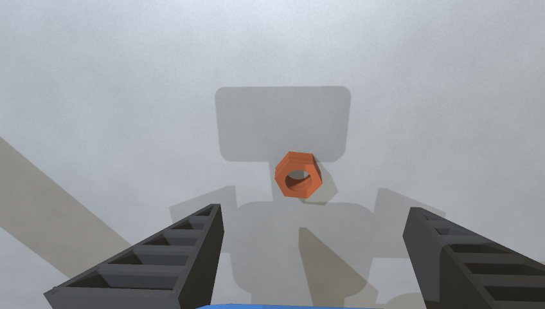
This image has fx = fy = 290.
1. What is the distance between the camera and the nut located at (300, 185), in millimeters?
I'd say 143mm.
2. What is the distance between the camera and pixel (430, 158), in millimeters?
I'd say 137mm.
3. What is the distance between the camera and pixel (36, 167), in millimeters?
I'd say 153mm.
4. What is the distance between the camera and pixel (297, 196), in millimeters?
I'd say 140mm.
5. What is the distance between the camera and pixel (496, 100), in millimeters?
I'd say 121mm.
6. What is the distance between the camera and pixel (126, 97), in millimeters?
I'd say 130mm.
